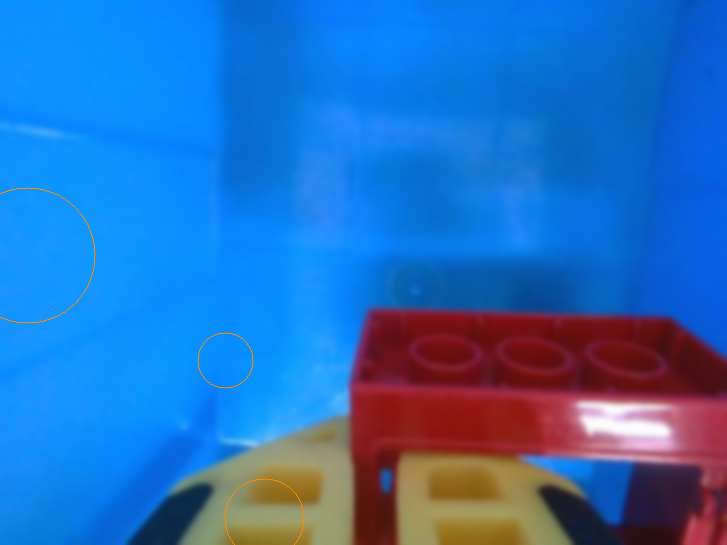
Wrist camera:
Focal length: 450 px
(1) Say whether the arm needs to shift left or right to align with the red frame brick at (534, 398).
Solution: Right
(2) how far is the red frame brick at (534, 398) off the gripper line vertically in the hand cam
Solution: 0.03 metres up
